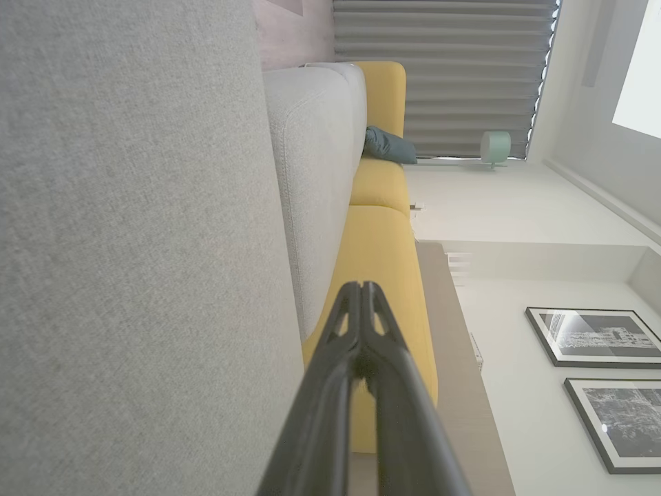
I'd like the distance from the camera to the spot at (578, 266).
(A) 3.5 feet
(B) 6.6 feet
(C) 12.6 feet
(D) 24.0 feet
B
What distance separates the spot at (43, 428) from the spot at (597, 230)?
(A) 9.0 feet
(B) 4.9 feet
A
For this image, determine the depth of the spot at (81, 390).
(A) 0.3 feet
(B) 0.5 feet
B
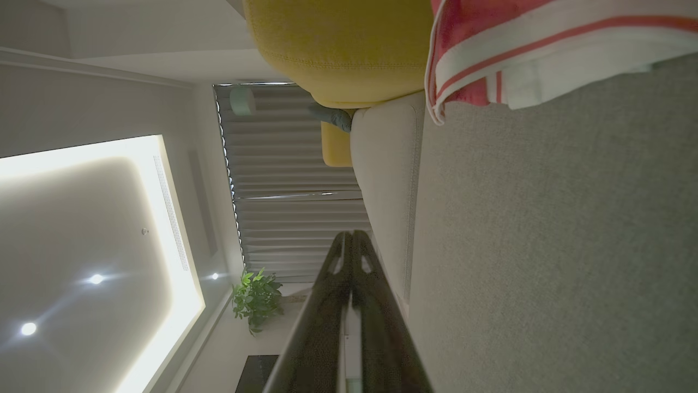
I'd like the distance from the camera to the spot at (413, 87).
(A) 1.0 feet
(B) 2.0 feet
B
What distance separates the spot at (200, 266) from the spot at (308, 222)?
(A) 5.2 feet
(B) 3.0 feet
A
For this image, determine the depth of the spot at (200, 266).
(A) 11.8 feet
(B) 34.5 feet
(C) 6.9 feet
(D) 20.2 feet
A
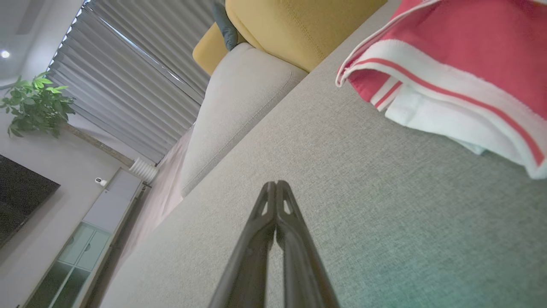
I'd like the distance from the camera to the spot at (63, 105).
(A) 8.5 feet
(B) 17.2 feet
A
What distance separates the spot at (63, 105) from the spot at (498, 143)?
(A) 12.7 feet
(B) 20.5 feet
A
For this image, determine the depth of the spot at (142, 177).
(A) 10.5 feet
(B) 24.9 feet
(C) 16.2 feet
A
